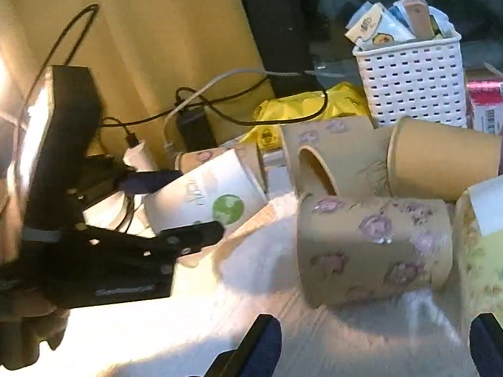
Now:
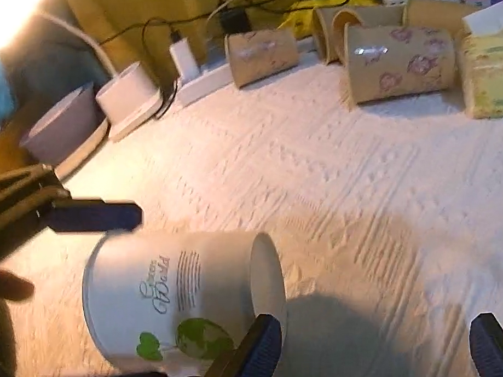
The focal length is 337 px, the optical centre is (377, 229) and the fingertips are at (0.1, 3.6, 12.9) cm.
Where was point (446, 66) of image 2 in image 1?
[439, 271]
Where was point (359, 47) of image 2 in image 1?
[314, 252]
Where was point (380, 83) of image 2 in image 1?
[346, 296]
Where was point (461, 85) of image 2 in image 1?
[459, 287]
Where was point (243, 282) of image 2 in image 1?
out of view
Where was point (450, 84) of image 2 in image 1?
[444, 284]
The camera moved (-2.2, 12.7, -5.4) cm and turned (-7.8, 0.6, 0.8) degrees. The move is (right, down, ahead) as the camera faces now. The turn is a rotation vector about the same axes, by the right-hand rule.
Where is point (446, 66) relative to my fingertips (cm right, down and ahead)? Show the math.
Same point in image 1: (439, 271)
Lens distortion: too large to triangulate
Estimated depth ~ 24.2 cm
Right of the camera ~ 5.5 cm
Down from the camera ~ -12.9 cm
From the fingertips = (right, down, depth) - fingertips = (5.5, -12.9, 24.2) - (0.1, 3.6, 12.9) = (5.4, -16.5, 11.3) cm
Between the fingers? no
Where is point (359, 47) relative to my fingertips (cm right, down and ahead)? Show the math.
Same point in image 1: (314, 252)
Lens distortion: too large to triangulate
Estimated depth ~ 22.7 cm
Right of the camera ~ -1.3 cm
Down from the camera ~ -13.7 cm
From the fingertips = (right, down, depth) - fingertips = (-1.3, -13.7, 22.7) - (0.1, 3.6, 12.9) = (-1.4, -17.3, 9.8) cm
Between the fingers? no
